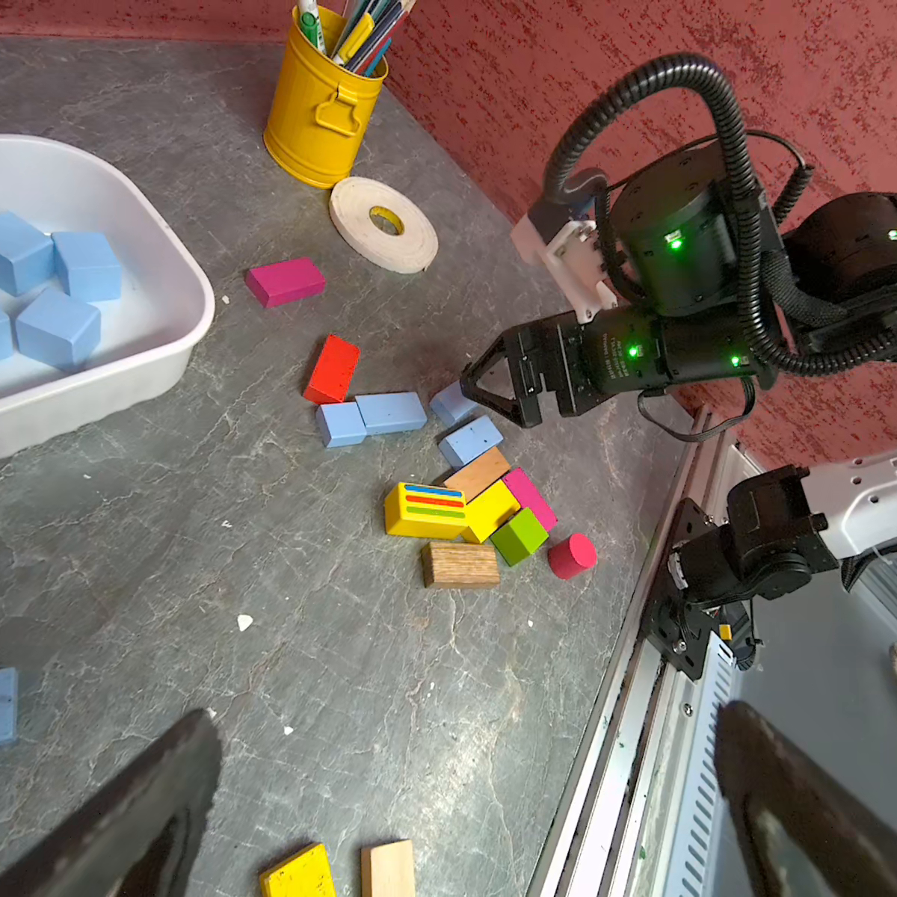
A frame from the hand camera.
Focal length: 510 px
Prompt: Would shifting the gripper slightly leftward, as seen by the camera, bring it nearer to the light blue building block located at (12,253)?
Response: yes

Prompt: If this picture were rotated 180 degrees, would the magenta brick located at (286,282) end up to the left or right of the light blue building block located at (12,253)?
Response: left

